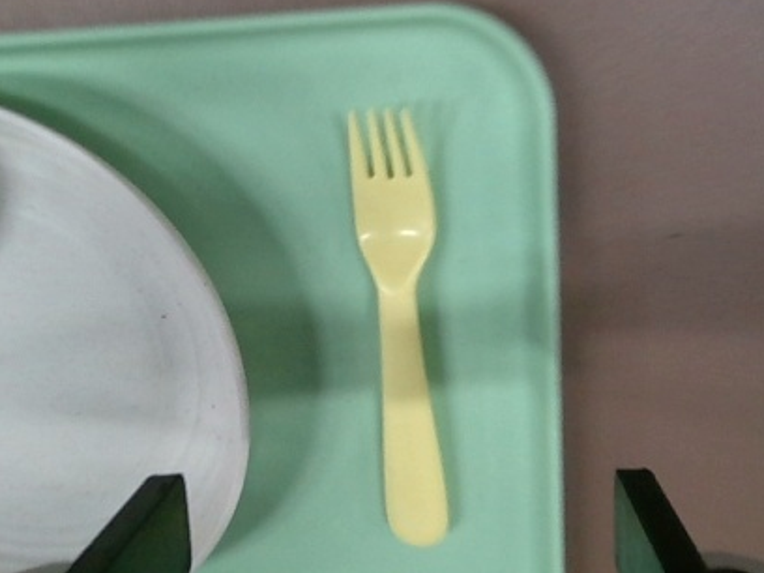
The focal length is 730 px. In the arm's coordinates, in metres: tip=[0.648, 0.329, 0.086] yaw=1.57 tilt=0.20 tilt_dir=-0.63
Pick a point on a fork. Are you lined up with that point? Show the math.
Fork: at (397, 308)
Spot straight below the gripper: (444, 327)
Error right in the picture ~ -0.014 m
Error up in the picture ~ 0.009 m
Picture right, in the arm's axes = (cos(yaw), sin(yaw)) = (cos(1.57), sin(1.57)) = (0.001, 1.000)
Picture up, in the arm's axes = (-sin(yaw), cos(yaw)) = (-1.000, 0.001)
Move = error right * picture right + error up * picture up = -0.014 * (0.001, 1.000) + 0.009 * (-1.000, 0.001) = (-0.009, -0.014) m
New position = tip + move = (0.648, 0.329) + (-0.009, -0.014) = (0.639, 0.315) m
Length of the move = sqrt((-0.009)**2 + (-0.014)**2) = 0.017 m
Lined up (within 0.02 m)? 0.017 < 0.02, so yes
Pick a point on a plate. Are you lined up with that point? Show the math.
Plate: at (51, 345)
Spot straight below the gripper: (444, 327)
Error right in the picture ~ -0.138 m
Error up in the picture ~ -0.008 m
Picture right, in the arm's axes = (cos(yaw), sin(yaw)) = (cos(1.57), sin(1.57)) = (0.001, 1.000)
Picture up, in the arm's axes = (-sin(yaw), cos(yaw)) = (-1.000, 0.001)
Move = error right * picture right + error up * picture up = -0.138 * (0.001, 1.000) + (-0.008) * (-1.000, 0.001) = (0.008, -0.138) m
New position = tip + move = (0.648, 0.329) + (0.008, -0.138) = (0.656, 0.191) m
Length of the move = sqrt(0.008**2 + (-0.138)**2) = 0.138 m
Lined up (within 0.02 m)? 0.138 >= 0.02, so no
